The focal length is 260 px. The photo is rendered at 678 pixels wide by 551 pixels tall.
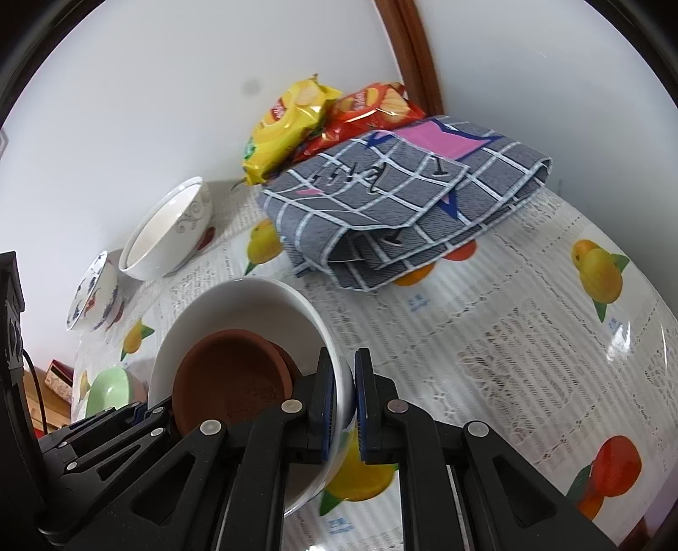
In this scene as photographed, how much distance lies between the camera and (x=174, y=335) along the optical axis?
13.0 centimetres

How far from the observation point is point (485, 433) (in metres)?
0.060

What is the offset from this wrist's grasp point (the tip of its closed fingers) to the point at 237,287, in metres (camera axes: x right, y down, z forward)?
(-0.058, -0.037, 0.000)

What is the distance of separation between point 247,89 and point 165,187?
23.3cm

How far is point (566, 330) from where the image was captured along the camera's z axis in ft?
0.443

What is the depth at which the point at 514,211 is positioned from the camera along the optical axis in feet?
0.658

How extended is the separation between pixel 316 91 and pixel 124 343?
443mm

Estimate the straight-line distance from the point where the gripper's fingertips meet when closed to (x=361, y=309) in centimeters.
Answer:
7.6

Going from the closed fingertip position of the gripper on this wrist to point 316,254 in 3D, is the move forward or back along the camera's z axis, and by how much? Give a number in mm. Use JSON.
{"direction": "forward", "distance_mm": 38}

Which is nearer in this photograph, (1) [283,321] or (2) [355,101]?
(1) [283,321]

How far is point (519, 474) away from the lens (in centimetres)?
4.3

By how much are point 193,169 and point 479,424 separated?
0.519 m

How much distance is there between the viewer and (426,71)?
363mm

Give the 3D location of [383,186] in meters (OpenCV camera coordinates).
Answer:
(0.038, -0.097, 0.234)

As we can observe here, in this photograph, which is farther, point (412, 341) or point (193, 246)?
point (193, 246)

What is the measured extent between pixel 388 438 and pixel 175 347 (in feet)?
0.428

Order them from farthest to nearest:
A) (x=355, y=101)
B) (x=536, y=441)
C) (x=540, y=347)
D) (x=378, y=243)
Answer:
1. (x=355, y=101)
2. (x=378, y=243)
3. (x=540, y=347)
4. (x=536, y=441)

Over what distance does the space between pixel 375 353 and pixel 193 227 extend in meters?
0.284

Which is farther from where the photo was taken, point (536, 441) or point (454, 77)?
point (454, 77)

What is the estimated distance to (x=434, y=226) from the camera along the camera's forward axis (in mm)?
200

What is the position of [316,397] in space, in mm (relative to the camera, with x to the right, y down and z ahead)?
(-9, 36, 81)

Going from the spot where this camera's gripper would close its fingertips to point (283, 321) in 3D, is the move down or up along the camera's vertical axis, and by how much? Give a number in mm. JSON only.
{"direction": "up", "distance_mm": 20}

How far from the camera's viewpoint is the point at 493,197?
0.616ft

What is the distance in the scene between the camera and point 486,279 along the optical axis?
7.08 inches

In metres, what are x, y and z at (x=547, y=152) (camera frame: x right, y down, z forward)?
(0.311, -0.208, 0.268)

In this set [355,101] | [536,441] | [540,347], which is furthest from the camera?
[355,101]

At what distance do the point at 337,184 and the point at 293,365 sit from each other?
0.197m
